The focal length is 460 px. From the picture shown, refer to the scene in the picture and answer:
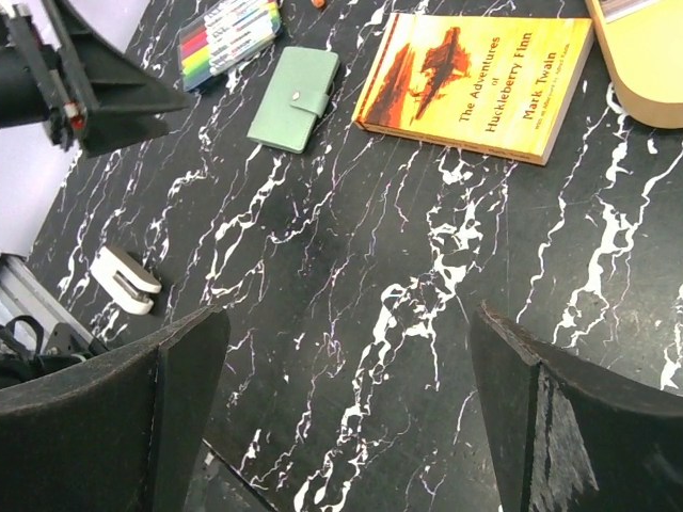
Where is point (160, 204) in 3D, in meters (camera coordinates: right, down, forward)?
(-0.216, -0.062, 0.568)

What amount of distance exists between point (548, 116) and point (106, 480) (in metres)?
0.338

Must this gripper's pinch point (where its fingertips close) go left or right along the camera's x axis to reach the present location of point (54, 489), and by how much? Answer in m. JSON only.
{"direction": "left", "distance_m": 0.042}

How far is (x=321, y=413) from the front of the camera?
0.387 meters

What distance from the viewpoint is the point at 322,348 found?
15.81 inches

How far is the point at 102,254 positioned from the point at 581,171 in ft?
1.679

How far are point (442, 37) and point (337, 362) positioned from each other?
28.9 centimetres

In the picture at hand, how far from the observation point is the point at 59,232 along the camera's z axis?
0.674 metres

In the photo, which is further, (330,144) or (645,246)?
(330,144)

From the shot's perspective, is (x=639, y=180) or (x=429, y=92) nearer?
(x=639, y=180)

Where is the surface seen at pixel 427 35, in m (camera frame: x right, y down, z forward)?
(0.075, -0.191, 0.397)

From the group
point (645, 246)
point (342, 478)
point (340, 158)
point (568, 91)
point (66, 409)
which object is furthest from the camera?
point (340, 158)

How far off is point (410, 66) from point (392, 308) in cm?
21.0

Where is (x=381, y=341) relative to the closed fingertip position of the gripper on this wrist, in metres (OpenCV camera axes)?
(0.031, 0.051, 0.225)

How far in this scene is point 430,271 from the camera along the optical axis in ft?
1.203

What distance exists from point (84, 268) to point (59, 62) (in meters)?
0.336

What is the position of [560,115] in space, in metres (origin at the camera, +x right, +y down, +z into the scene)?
(0.161, -0.103, 0.329)

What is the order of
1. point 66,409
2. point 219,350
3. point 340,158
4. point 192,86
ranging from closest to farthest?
point 66,409, point 219,350, point 340,158, point 192,86

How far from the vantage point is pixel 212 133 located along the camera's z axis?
549 millimetres

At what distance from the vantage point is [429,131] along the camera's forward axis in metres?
0.375

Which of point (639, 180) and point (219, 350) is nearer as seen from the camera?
point (219, 350)

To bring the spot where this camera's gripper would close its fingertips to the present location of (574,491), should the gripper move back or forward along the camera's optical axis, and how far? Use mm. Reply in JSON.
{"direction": "back", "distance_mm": 75}

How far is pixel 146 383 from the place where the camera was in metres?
0.096

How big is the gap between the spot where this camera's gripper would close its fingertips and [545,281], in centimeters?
22.2

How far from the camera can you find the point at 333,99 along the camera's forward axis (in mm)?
464

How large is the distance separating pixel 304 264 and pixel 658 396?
37.2 cm

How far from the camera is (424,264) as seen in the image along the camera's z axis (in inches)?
14.60
